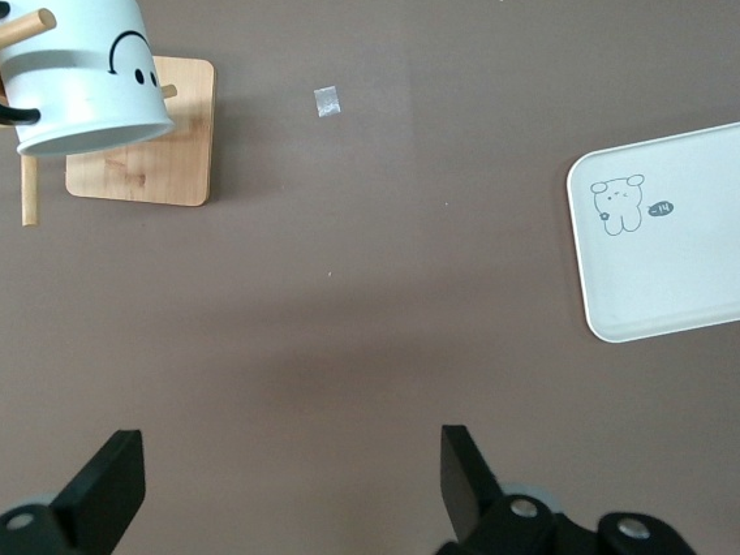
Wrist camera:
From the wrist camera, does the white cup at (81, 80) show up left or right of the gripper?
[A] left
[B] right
[A]
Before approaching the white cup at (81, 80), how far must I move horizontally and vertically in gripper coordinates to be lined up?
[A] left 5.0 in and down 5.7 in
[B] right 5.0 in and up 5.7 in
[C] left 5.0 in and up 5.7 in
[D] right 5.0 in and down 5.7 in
[C]
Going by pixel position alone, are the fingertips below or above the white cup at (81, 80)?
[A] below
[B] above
[A]
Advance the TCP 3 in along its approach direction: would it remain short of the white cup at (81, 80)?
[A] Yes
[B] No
[A]
